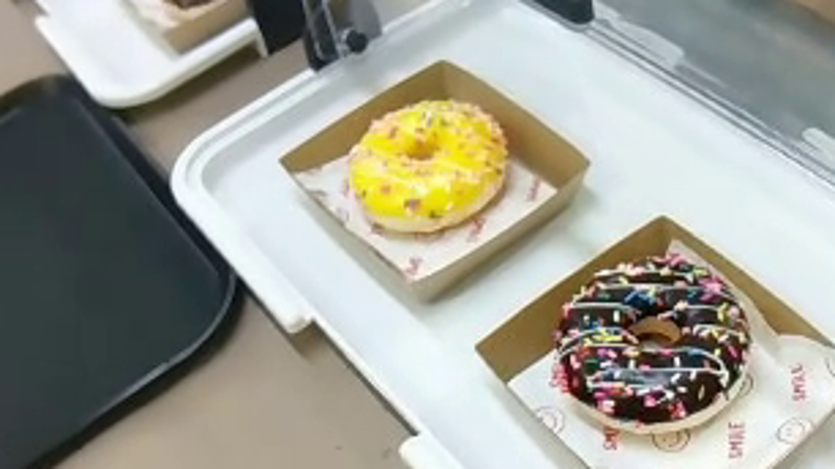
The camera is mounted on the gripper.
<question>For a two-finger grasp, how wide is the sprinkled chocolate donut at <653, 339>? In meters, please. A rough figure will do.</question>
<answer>~0.09 m</answer>
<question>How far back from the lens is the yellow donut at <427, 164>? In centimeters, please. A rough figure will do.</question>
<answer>~55 cm</answer>
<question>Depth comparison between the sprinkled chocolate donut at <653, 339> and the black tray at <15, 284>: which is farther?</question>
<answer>The black tray</answer>
